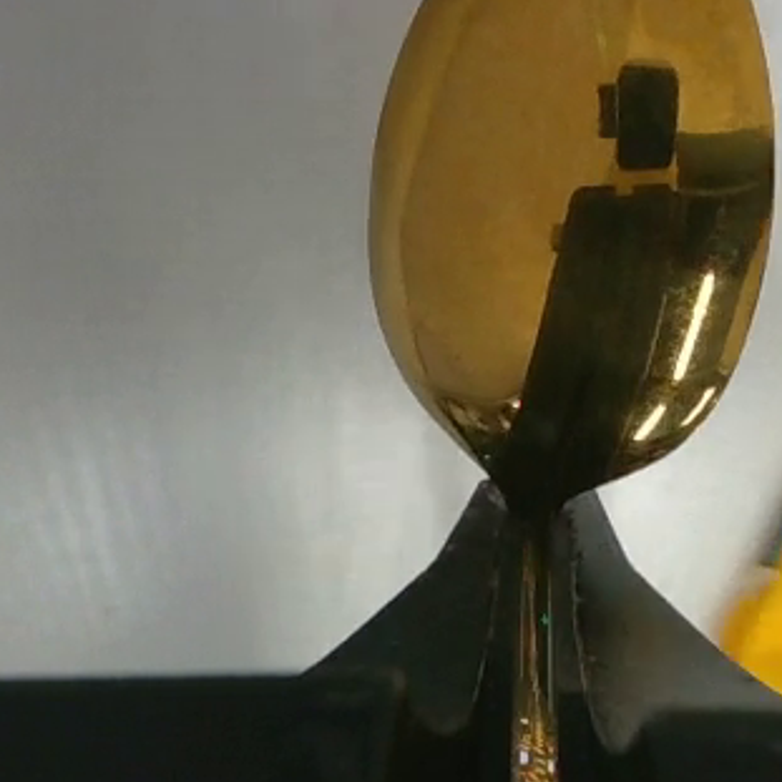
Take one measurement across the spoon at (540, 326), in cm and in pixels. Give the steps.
Real span ≈ 4.1 cm
Edge pixels: (377, 308), (739, 349)
Span in the image = √((739 − 377)² + (349 − 308)²) = 364 px
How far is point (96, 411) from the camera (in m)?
0.152
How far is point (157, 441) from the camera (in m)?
0.157
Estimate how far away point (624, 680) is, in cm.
7.6
